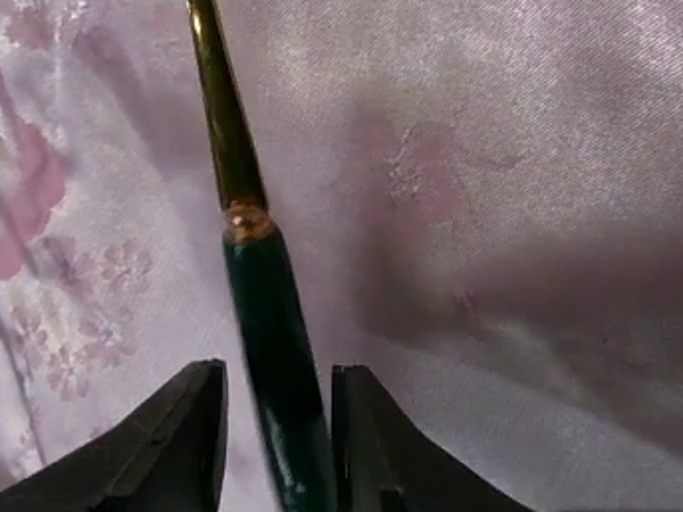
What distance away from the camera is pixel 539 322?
5.54 inches

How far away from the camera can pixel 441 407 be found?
0.519 feet

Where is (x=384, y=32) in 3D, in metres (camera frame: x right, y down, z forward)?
(0.007, -0.039, 0.138)

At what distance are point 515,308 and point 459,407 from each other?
0.03 meters

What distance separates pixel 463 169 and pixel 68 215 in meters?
0.10

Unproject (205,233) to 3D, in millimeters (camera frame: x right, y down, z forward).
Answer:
(-31, -5, 175)

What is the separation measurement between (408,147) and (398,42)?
0.02 meters

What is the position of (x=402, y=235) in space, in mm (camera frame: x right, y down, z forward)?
(11, -4, 150)

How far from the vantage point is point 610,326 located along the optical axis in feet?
0.44

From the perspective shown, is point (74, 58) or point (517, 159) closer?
point (517, 159)

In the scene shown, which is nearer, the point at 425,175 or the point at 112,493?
the point at 112,493

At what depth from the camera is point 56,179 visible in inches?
7.49

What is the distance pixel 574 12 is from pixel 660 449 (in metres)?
0.07

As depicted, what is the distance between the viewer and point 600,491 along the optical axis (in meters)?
0.15

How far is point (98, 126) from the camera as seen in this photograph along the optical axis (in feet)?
0.58

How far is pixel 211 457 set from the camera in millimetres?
130

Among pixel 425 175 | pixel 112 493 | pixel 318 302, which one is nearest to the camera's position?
pixel 112 493

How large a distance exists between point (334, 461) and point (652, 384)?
0.06 m

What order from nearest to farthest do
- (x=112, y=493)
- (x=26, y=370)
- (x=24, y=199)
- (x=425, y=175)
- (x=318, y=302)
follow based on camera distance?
1. (x=112, y=493)
2. (x=425, y=175)
3. (x=318, y=302)
4. (x=24, y=199)
5. (x=26, y=370)

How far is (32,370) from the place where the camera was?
0.22m

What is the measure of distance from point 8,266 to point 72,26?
7.2cm

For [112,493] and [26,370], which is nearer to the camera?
[112,493]

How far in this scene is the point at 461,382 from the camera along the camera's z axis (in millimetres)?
154
